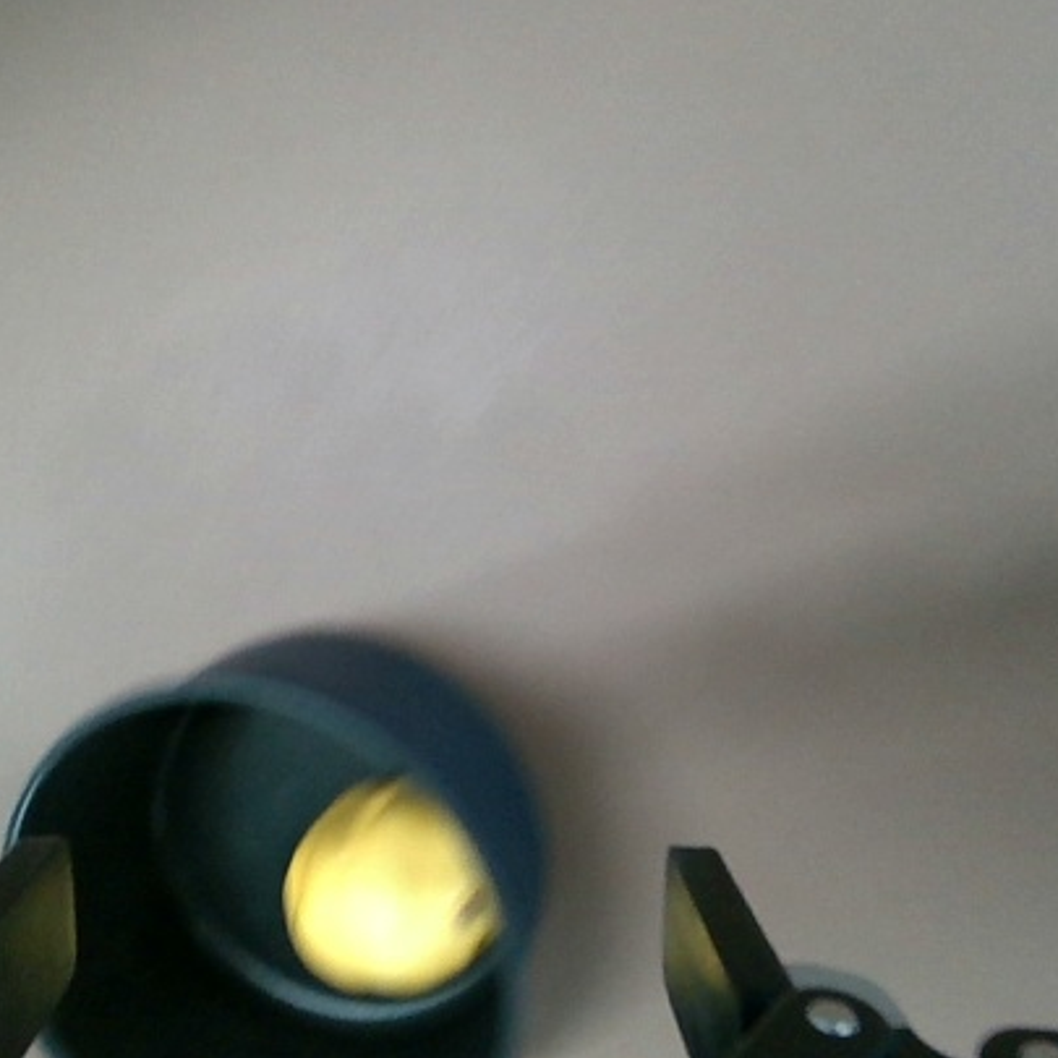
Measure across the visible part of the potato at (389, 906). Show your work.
Real size: about 6.6 cm
Edges: (336, 800), (431, 989)
Size in pixels = sqrt((431 - 336)^2 + (989 - 800)^2) = 212 px
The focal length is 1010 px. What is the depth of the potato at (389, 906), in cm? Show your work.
Depth = focal length * real size / size in pixels = 1010 * 6.6 / 212 = 31.4 cm
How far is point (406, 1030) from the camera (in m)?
0.362
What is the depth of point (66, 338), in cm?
39.2
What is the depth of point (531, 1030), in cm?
37.4
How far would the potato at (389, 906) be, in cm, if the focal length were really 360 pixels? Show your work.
Depth = focal length * real size / size in pixels = 360 * 6.6 / 212 = 11.2 cm
